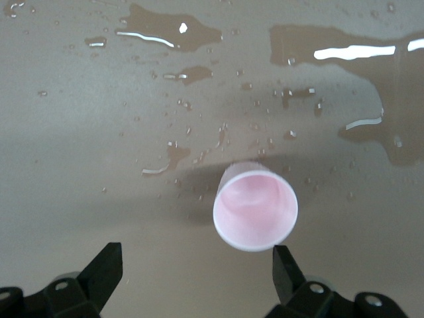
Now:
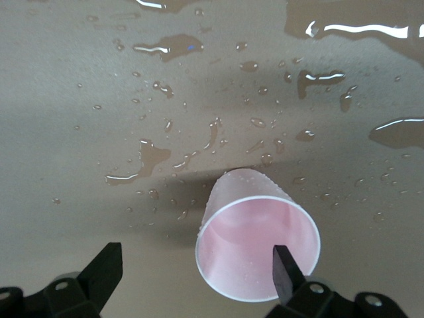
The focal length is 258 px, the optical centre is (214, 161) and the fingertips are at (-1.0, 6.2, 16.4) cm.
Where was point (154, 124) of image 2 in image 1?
[177, 130]
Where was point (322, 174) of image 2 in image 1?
[304, 164]
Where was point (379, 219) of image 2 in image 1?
[352, 199]
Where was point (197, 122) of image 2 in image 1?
[209, 128]
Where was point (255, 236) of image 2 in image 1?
[255, 210]
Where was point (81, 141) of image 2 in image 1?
[124, 144]
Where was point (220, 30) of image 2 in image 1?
[225, 62]
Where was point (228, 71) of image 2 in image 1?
[231, 91]
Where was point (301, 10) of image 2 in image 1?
[281, 47]
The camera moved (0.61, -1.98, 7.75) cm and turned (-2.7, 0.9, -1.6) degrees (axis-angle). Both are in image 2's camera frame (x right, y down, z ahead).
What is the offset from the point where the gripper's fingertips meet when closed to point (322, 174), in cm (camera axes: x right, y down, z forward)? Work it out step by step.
Same point in image 1: (304, 164)
Lens distortion: small
Without the rotation = (304, 164) rotated by (2.7, -0.9, 1.6) degrees = (300, 154)
Parallax in x = 300 - 322 = -22 px
Pixels from centre = 300 - 214 = 86 px
Depth = (focal length · move right - pixels from centre · move ahead) / parallax = (258 · 0.61 - 86 · 7.75) / (-22) = (157.38 - 666.5) / (-22) = -509.12 / (-22) = 23.1 cm
Right of the camera = (x - centre x) · depth / focal length = (322 - 214) · 23.1 / 258 = 9.7 cm
Down from the camera = (y - centre y) · depth / focal length = (174 - 161) · 23.1 / 258 = 1.2 cm
Offset = (right, down, depth) - fingertips = (9.7, 1.2, 23.1) - (-1.0, 6.2, 16.4) = (10.7, -5.0, 6.7) cm
Would the fingertips close on that exact spot? no
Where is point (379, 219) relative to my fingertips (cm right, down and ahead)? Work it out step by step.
Same point in image 1: (352, 199)
Lens distortion: small
Without the rotation = (352, 199) rotated by (2.7, -0.9, 1.6) degrees = (345, 190)
Parallax in x = 345 - 379 = -34 px
Pixels from centre = 345 - 214 = 131 px
Depth = (focal length · move right - pixels from centre · move ahead) / parallax = (258 · 0.61 - 131 · 7.75) / (-34) = (157.38 - 1015.25) / (-34) = -857.87 / (-34) = 25.2 cm
Right of the camera ≈ 16.4 cm
Down from the camera ≈ 5.8 cm
Offset = (right, down, depth) - fingertips = (16.4, 5.8, 25.2) - (-1.0, 6.2, 16.4) = (17.4, -0.4, 8.8) cm
Would the fingertips close on that exact spot? no
